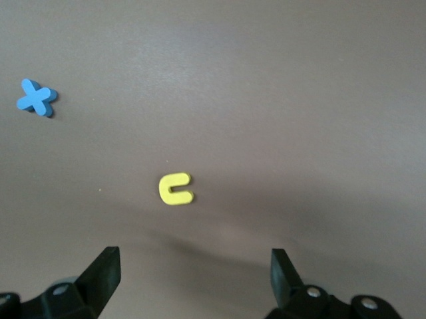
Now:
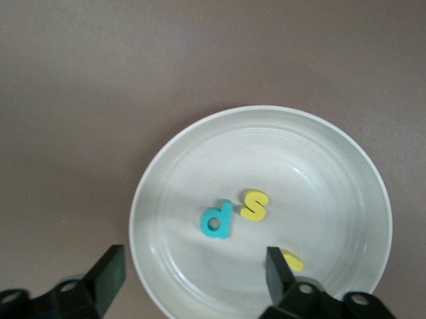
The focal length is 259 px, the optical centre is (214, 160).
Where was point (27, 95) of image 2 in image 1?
[378, 203]
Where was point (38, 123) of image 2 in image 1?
[387, 232]
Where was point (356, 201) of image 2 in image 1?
out of view
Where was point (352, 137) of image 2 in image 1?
out of view
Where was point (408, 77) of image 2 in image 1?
out of view
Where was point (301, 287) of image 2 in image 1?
on the gripper
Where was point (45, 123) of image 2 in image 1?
[396, 231]
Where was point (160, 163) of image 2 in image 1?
out of view
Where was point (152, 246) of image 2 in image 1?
out of view
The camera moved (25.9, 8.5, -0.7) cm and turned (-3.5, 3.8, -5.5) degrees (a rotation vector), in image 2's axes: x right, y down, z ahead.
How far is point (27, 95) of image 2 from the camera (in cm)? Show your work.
In image 1: (378, 203)
Lens distortion: small
Without the rotation = (378, 203) rotated by (3.5, -3.8, 5.5) degrees = (350, 200)
Shift in x = 350 − 27 = 323 px
Pixels from centre = 350 − 214 = 136 px
Depth = (focal length × move right − pixels from centre × move ahead) ÷ shift = (259 × 25.9 − 136 × (-0.7)) ÷ 323 = (6708.1 − (-95.2)) ÷ 323 = 6803.3 ÷ 323 = 21.1 cm
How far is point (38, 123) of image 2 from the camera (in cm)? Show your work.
In image 1: (387, 232)
Lens distortion: small
Without the rotation = (387, 232) rotated by (3.5, -3.8, 5.5) degrees = (354, 227)
Shift in x = 354 − 38 = 316 px
Pixels from centre = 354 − 214 = 140 px
Depth = (focal length × move right − pixels from centre × move ahead) ÷ shift = (259 × 25.9 − 140 × (-0.7)) ÷ 316 = (6708.1 − (-98)) ÷ 316 = 6806.1 ÷ 316 = 21.5 cm
